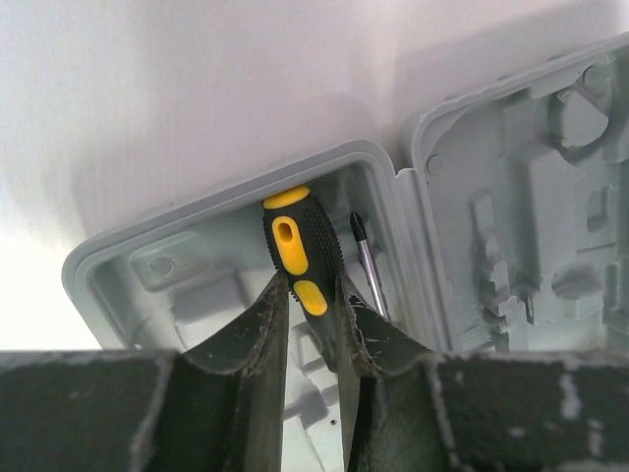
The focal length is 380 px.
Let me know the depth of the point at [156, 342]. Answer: About 15.5cm.
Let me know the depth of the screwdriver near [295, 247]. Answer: About 13.1cm.
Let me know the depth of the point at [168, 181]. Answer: About 14.3cm.
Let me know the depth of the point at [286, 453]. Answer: About 19.0cm.
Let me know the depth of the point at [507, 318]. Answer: About 19.1cm.
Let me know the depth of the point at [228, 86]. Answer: About 13.8cm.
